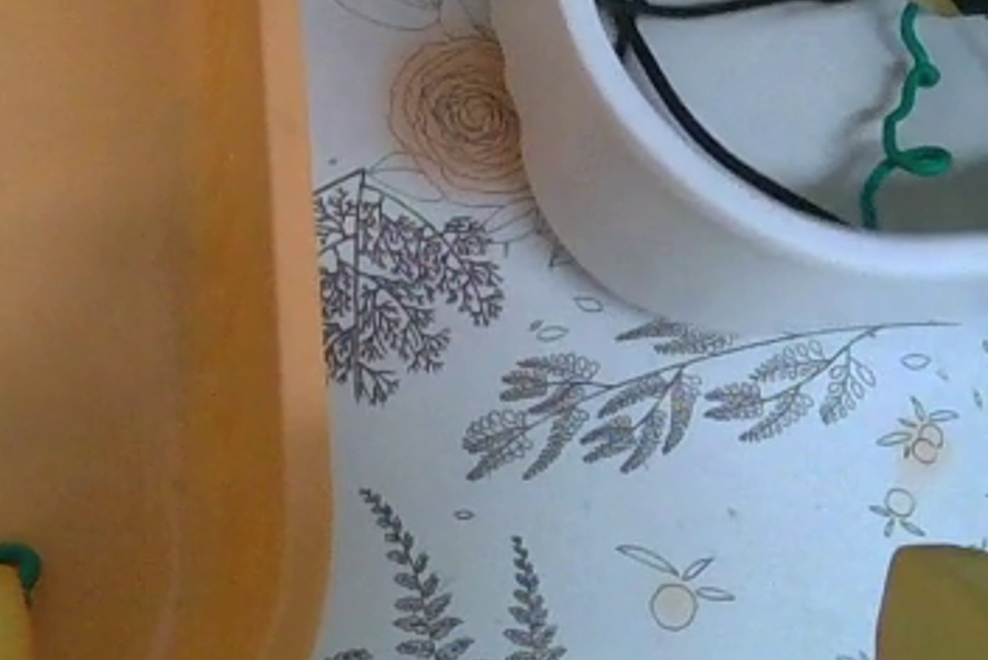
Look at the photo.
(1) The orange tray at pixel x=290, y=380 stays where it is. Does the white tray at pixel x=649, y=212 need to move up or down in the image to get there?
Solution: down
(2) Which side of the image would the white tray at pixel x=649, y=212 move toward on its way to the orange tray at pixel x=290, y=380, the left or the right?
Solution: left
